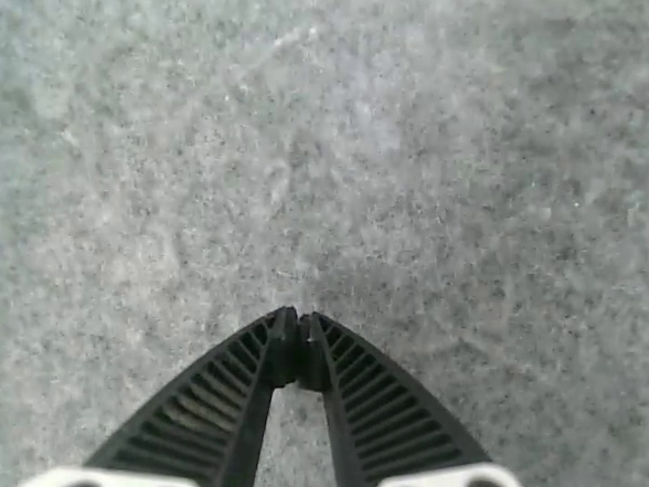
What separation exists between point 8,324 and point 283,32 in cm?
11.8

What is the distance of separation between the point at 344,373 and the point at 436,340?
40 millimetres

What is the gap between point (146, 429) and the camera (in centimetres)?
8.9

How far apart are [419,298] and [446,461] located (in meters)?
0.06

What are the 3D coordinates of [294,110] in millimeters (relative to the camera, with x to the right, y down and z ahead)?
(-9, -39, 148)

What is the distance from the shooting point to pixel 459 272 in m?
0.14

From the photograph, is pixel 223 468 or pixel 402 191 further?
pixel 402 191

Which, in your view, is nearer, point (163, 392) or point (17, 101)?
point (163, 392)

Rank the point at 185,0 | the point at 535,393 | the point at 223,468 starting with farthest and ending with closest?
the point at 185,0
the point at 535,393
the point at 223,468

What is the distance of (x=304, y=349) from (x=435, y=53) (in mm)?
93

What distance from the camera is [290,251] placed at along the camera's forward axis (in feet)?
0.47

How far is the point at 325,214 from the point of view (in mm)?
143

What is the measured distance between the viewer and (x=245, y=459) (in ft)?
0.29

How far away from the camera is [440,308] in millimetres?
137

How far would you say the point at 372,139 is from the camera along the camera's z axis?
0.14m

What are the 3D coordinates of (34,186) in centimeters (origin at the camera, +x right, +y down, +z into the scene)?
(-8.6, -1.7, 15.2)

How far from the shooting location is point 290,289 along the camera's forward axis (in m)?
0.14

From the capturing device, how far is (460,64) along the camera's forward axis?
145 mm

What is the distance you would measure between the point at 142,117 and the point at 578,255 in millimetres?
132

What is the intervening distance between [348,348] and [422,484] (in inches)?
1.86

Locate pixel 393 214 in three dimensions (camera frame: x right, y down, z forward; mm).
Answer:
(20, -8, 141)

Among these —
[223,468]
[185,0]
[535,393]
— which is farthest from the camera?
[185,0]

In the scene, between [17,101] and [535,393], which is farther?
[17,101]
